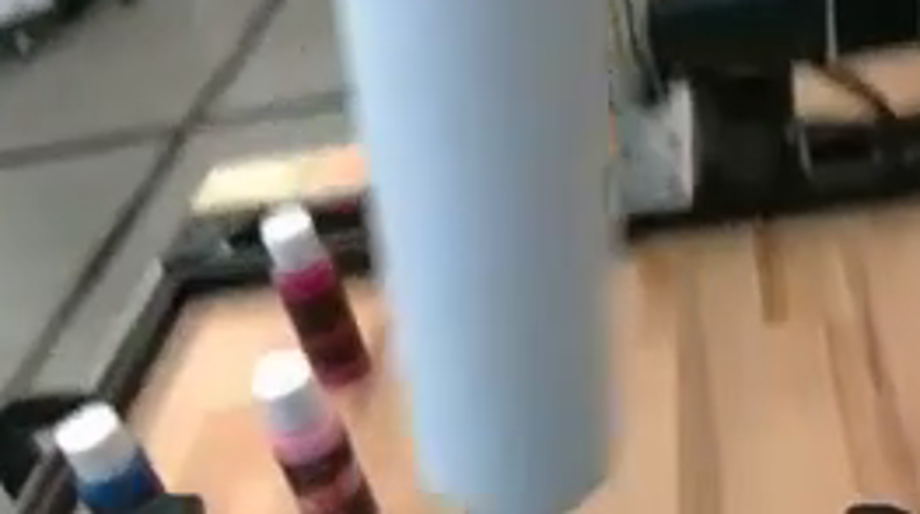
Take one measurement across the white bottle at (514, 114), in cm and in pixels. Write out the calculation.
Real span ≈ 4.7 cm
Endpoints: (353, 116), (605, 113)
Span in the image = √((605 - 353)² + (116 - 113)²) = 252 px
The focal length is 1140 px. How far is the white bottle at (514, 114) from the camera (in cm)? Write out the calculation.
Depth = focal length × real span / span in the image = 1140 × 4.7 / 252 = 21.3 cm
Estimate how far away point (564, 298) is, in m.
0.23
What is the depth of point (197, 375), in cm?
67.8
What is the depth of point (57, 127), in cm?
356.4
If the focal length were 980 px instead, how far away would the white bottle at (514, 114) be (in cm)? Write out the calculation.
Depth = focal length × real span / span in the image = 980 × 4.7 / 252 = 18.3 cm
